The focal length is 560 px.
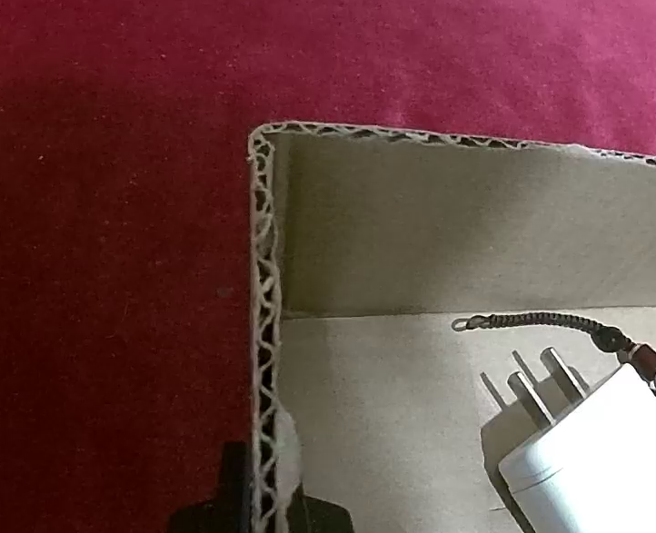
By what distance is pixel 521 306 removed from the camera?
0.504 feet

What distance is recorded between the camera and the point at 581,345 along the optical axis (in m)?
0.154

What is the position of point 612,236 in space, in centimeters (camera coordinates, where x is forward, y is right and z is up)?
(12.7, 7.2, 0.9)

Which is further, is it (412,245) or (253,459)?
(412,245)

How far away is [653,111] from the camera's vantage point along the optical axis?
0.744 ft

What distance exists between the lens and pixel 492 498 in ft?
0.420

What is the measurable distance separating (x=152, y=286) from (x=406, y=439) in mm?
79

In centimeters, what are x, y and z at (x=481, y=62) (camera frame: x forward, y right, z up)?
(22.1, 6.7, 8.7)

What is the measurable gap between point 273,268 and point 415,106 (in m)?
0.140

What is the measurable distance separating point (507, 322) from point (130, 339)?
105mm

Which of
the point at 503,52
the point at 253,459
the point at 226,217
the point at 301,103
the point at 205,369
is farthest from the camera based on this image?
the point at 503,52

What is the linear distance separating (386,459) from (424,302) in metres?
0.043

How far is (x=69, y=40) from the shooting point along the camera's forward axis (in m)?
0.204

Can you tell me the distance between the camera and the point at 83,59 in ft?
0.647

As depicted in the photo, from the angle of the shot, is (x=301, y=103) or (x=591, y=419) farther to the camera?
(x=301, y=103)

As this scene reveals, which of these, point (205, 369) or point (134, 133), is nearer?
point (205, 369)

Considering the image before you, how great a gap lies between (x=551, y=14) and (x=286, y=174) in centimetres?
23.1

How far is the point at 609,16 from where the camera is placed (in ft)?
0.879

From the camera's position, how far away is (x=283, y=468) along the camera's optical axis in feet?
0.226

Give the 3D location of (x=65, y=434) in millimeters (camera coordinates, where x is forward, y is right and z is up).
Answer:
(123, -65, -42)

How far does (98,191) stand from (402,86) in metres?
0.118

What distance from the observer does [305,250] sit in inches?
4.82

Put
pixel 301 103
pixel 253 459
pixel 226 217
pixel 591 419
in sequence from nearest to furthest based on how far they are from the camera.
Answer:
1. pixel 253 459
2. pixel 591 419
3. pixel 226 217
4. pixel 301 103
